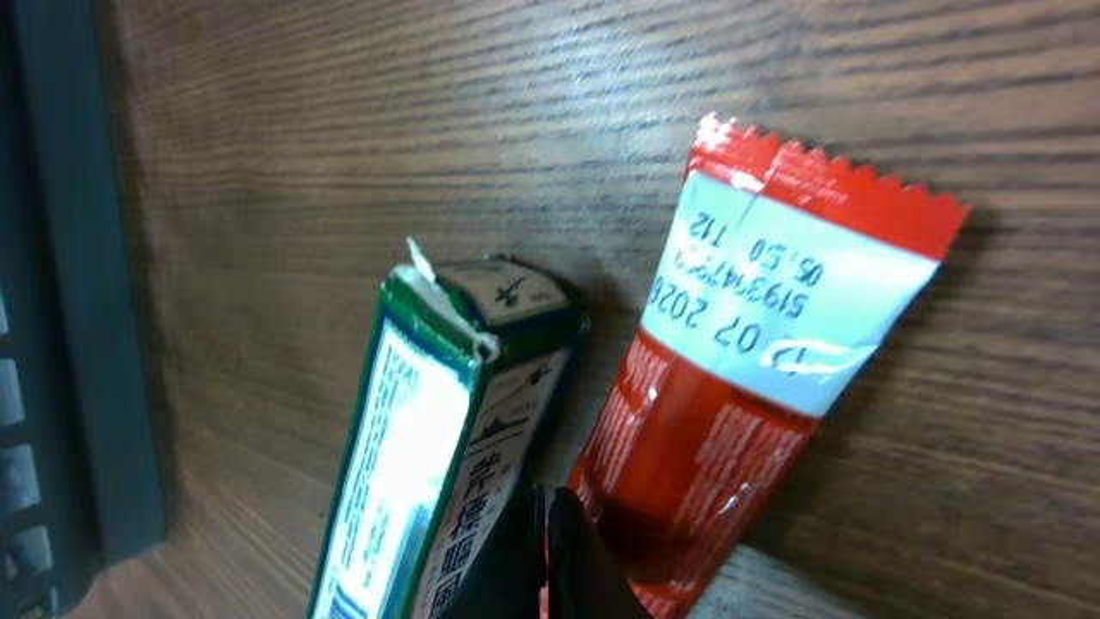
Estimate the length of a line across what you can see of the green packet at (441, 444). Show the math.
Actual size ≈ 3.4 cm
Edges: (352, 424), (524, 464)
Size in the image = sqrt((524 - 352)^2 + (464 - 424)^2) = 177 px
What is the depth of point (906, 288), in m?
0.067
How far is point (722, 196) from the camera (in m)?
0.076
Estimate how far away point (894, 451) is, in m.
0.078
